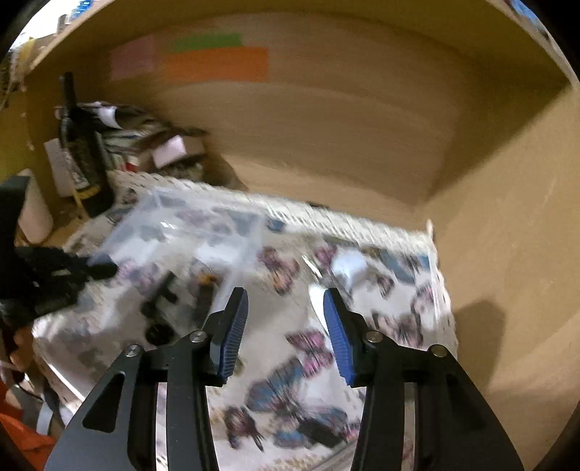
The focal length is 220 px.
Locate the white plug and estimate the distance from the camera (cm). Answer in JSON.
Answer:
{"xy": [350, 266], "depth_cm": 26.2}

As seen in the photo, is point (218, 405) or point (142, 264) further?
point (142, 264)

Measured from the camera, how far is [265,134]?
0.36m

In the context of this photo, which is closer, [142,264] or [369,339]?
[369,339]

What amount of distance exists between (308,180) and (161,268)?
0.29 m

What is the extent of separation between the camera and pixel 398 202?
0.37m

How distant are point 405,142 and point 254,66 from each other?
0.27 metres

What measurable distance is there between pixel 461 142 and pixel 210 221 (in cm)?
41.3

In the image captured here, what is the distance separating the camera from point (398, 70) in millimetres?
225

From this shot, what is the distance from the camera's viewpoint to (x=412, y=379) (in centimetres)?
6.0

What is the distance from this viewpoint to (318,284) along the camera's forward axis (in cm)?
26.8

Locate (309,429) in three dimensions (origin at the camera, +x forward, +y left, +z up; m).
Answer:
(0.152, -0.024, -0.176)

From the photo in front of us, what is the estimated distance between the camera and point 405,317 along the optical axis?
247mm

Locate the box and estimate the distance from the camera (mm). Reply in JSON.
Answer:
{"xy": [189, 232], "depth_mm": 314}

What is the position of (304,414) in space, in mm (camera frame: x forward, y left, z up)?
(163, -19, -164)

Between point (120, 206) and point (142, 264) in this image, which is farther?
point (120, 206)

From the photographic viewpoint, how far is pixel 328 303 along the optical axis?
107 millimetres

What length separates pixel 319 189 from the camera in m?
0.40

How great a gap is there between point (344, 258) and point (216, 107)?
0.33 m
